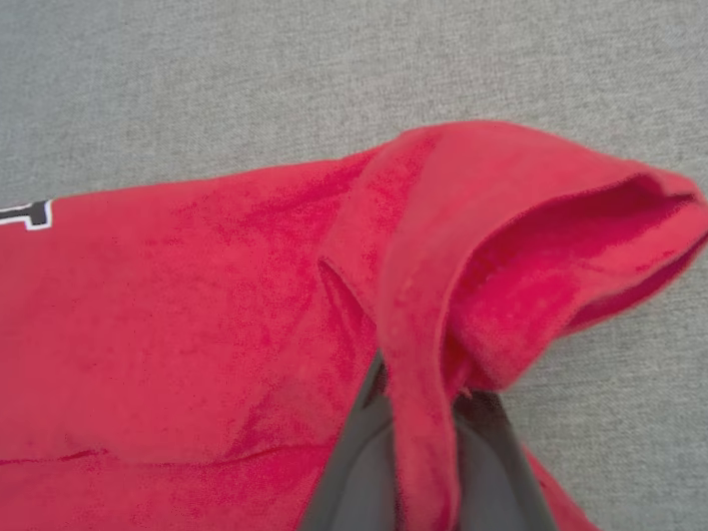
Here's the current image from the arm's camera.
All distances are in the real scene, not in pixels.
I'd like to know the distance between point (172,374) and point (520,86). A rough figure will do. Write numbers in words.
Fourteen centimetres.
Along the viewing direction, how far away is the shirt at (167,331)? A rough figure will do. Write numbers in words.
Sixteen centimetres.
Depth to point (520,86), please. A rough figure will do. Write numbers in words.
Sixteen centimetres.
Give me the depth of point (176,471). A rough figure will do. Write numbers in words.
Fifteen centimetres.
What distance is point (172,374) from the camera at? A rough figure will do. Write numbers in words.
Sixteen centimetres.
